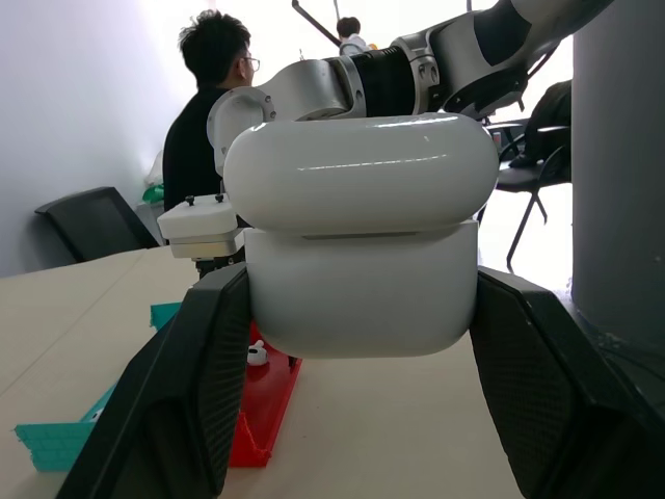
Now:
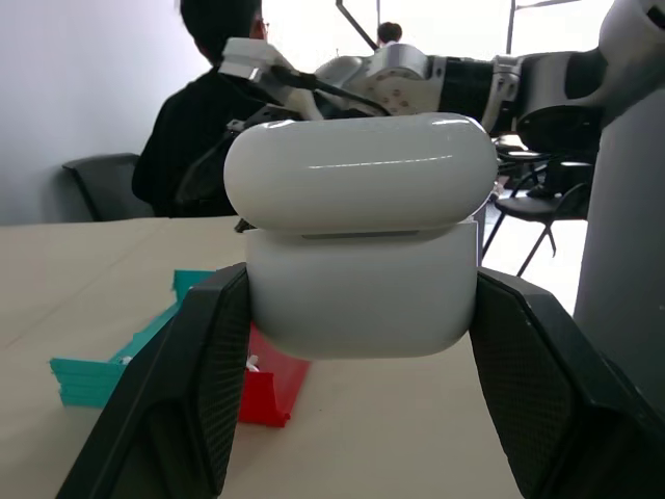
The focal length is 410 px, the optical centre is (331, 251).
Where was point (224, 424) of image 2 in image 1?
on the gripper
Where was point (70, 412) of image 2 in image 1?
[43, 477]
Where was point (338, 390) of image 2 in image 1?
[319, 411]
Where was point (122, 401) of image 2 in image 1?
on the gripper
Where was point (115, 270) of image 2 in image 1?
[95, 313]
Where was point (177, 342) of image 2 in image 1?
on the gripper
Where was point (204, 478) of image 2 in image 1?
on the gripper
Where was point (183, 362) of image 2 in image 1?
on the gripper
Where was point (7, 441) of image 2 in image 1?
out of view
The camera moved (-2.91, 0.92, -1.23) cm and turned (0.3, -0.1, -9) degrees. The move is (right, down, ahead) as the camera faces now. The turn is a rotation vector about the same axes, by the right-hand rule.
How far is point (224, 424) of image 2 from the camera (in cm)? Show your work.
Same point in image 1: it moves with the camera, so can't triangulate
Depth ≈ 7.2 cm
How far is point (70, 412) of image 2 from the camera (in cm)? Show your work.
Same point in image 1: (43, 477)
Lens distortion: small
Without the rotation = (43, 477) rotated by (-0.3, 0.1, 9) degrees = (11, 432)
Disparity in x = 11 - 70 = -59 px
Pixels from centre = 11 - 331 = -320 px
Depth = (focal length * move right - pixels from centre * move ahead) / disparity = (410 * (-2.91) - (-320) * (-1.23)) / (-59) = (-1193.1 - 393.6) / (-59) = -1586.7 / (-59) = 26.9 cm
